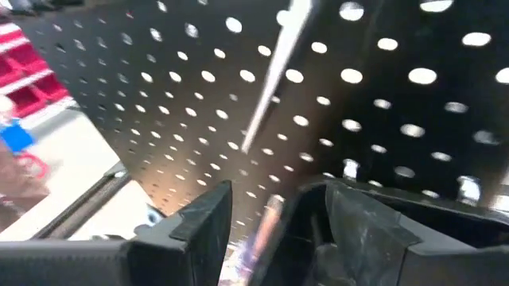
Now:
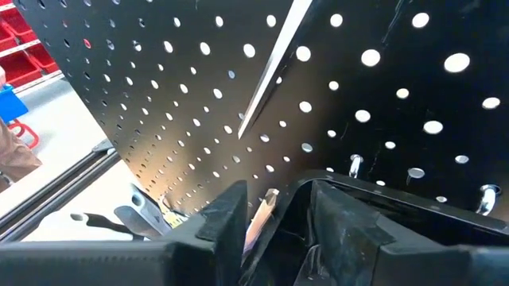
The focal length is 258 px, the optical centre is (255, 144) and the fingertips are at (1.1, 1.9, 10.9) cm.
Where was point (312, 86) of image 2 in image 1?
[306, 103]
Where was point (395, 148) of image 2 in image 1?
[387, 151]
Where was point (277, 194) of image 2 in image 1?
[282, 200]
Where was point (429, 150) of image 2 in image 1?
[416, 152]
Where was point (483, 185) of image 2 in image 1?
[461, 176]
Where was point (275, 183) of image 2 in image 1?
[281, 192]
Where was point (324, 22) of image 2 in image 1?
[308, 49]
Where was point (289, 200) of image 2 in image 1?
[294, 205]
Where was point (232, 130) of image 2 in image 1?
[237, 146]
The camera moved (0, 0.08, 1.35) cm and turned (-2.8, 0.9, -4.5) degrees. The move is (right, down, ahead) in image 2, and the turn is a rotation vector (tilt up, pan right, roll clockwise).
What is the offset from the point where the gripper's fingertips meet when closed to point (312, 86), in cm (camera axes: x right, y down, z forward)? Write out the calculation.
Match in image 1: (306, 103)
Lens distortion: small
Corrected for the turn = (306, 103) rotated by (2.8, -0.9, 4.5) degrees = (306, 94)
Disparity in y = 94 - 86 = 8 px, too small to triangulate
Estimated depth ≈ 10.8 cm
Right of the camera = (x - centre x) × depth / focal length = (312 - 255) × 10.8 / 258 = 2.4 cm
Down from the camera = (y - centre y) × depth / focal length = (86 - 144) × 10.8 / 258 = -2.4 cm
Offset = (right, down, depth) - fingertips = (2.4, -2.4, 10.8) - (1.1, 1.9, 10.9) = (1.3, -4.3, -0.1) cm
Between the fingers? no
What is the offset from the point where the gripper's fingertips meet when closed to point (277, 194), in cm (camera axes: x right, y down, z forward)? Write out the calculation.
Match in image 1: (282, 200)
Lens distortion: small
Corrected for the turn = (282, 200) rotated by (2.8, -0.9, 4.5) degrees = (274, 189)
Disparity in y = 189 - 194 = -5 px, too small to triangulate
Estimated depth ≈ 11.7 cm
Right of the camera = (x - centre x) × depth / focal length = (277 - 255) × 11.7 / 258 = 1.0 cm
Down from the camera = (y - centre y) × depth / focal length = (194 - 144) × 11.7 / 258 = 2.3 cm
Offset = (right, down, depth) - fingertips = (1.0, 2.3, 11.7) - (1.1, 1.9, 10.9) = (-0.1, 0.4, 0.8) cm
Between the fingers? maybe
